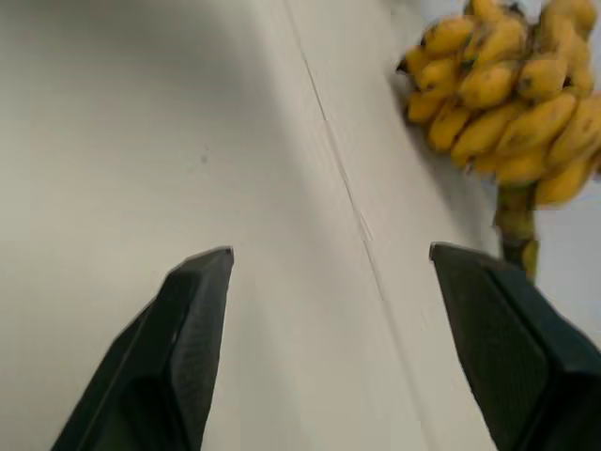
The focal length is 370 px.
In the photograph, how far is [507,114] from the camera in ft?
1.166

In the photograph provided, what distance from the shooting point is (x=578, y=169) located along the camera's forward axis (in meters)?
0.351

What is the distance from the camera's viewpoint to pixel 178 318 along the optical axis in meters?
0.064

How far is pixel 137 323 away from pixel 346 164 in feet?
0.911

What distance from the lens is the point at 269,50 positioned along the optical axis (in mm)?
298

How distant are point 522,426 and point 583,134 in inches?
14.00

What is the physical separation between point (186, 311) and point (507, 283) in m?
0.061

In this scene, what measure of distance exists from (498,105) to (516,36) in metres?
0.068

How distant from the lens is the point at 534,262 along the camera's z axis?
0.408 m

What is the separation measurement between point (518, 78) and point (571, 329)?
13.99 inches

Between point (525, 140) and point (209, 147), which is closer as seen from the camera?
point (209, 147)

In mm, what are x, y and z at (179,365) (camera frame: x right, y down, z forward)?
(-20, 23, 61)

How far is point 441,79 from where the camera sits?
0.372 m

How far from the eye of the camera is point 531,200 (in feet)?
1.249

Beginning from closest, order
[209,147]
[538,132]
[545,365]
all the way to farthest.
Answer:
[545,365]
[209,147]
[538,132]

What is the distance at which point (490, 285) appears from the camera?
0.072m

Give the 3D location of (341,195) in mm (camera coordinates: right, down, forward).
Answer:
(36, -24, 299)

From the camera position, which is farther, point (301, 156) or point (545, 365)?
point (301, 156)

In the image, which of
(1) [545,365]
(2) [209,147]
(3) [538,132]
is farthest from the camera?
(3) [538,132]

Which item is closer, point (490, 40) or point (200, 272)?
point (200, 272)

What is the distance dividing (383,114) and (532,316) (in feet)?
1.318

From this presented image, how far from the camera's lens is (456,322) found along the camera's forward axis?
0.086 meters

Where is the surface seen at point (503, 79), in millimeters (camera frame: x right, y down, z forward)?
(192, -135, 339)
